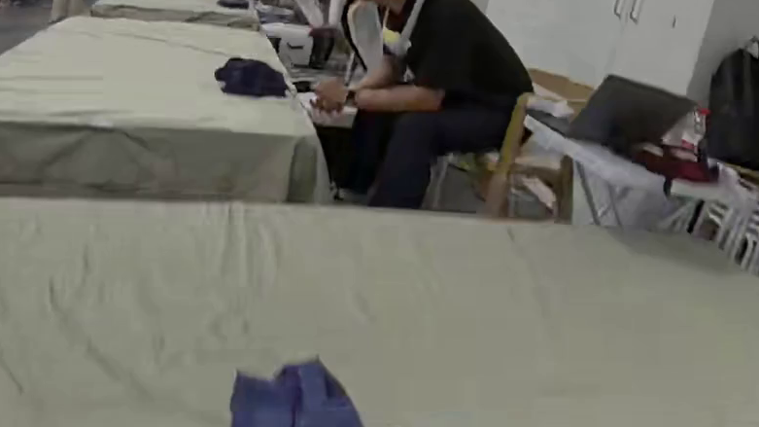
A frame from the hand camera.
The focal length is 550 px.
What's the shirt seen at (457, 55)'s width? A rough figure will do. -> I'd say 0.4 metres.
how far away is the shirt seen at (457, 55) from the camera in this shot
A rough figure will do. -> 1.5 metres, roughly.
